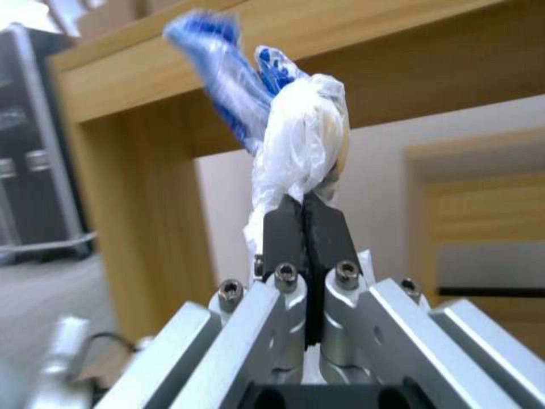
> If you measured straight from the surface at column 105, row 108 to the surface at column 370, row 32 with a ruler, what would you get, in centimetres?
~45.4 centimetres.
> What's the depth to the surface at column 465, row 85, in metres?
~0.577 metres.
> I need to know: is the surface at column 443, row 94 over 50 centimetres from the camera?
Yes.
